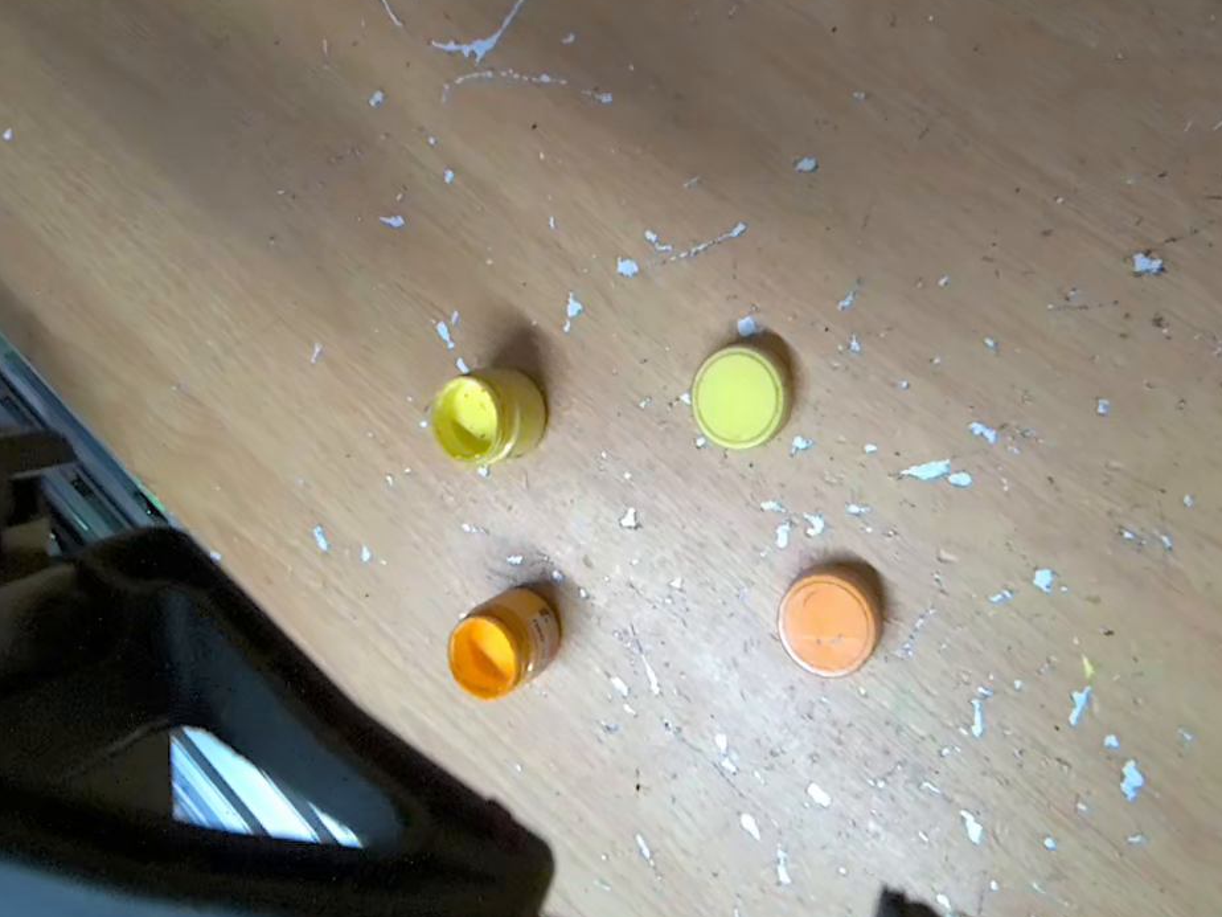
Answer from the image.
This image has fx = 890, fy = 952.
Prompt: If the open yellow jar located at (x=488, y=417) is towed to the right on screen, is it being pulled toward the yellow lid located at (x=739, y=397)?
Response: yes

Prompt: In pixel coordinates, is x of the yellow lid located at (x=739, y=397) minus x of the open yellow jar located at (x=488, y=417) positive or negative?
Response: positive

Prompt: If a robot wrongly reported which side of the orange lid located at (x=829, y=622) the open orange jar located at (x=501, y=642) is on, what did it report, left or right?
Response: right

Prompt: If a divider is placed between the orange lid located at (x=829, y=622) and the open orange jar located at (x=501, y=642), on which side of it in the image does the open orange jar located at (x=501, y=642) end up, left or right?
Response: left

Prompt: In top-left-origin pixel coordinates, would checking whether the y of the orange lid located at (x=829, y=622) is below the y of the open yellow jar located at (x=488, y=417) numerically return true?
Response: no

